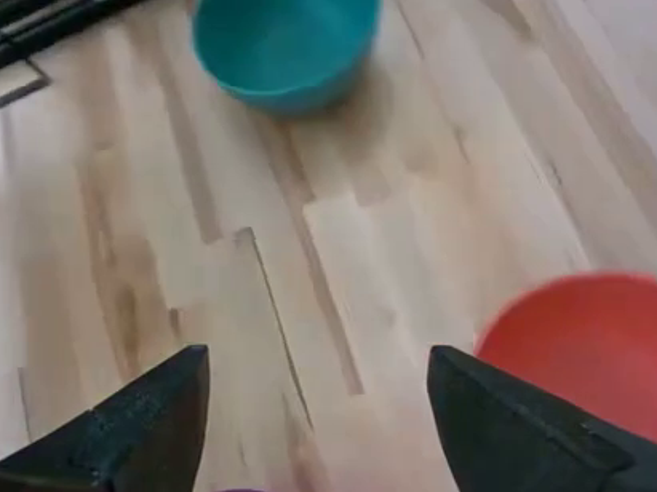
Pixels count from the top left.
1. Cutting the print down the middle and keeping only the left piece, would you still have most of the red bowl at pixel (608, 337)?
no
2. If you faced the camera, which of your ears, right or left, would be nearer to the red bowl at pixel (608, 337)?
left
